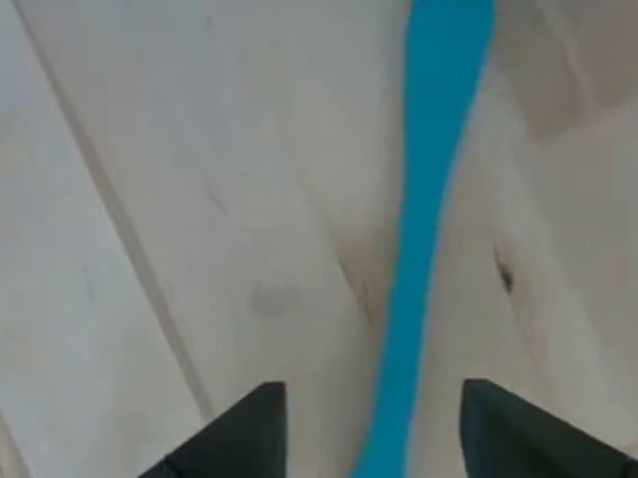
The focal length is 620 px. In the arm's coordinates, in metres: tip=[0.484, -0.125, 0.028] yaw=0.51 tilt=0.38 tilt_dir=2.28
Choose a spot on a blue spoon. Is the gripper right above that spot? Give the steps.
Blue spoon: pixel (410, 315)
Where the gripper would land: (382, 386)
Error right in the image ≈ 0.006 m
Error up in the image ≈ 0.016 m
Image right, in the arm's axes = (cos(yaw), sin(yaw)) = (cos(0.51), sin(0.51)) = (0.873, 0.488)
Image up, in the arm's axes = (-sin(yaw), cos(yaw)) = (-0.488, 0.873)
Move = error right × image right + error up × image up = 0.006 × (0.873, 0.488) + 0.016 × (-0.488, 0.873) = (-0.003, 0.017) m
Goal = tip + move = (0.484, -0.125) + (-0.003, 0.017) = (0.481, -0.108) m
Distance to move = √((-0.003)² + 0.017²) = 0.017 m
Lined up (within 0.02 m)? 0.017 < 0.02, so yes
